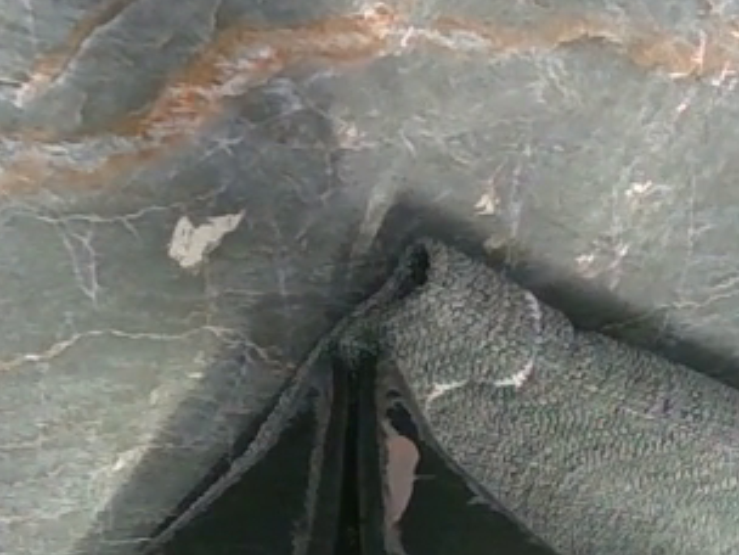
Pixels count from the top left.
### What is the true 3D distance from the surface at [606, 266] to the surface at [83, 32]?
8.0 centimetres

### What is the true 3D distance from the surface at [178, 47] to the surface at [188, 548]?
5.9 centimetres

### What is the true 3D distance from the surface at [324, 320] to the surface at [195, 385]?
2.1 centimetres

### distance from camera to the surface at [188, 548]?
8.2 centimetres

### The surface at [606, 266]: less than 23 centimetres from camera? Write 1 for yes and 0 for no.
1

### distance camera the surface at [195, 385]
15.1 centimetres

### Tell me which of the surface at [178, 47] and the surface at [324, 320] is more distant from the lens.
The surface at [324, 320]

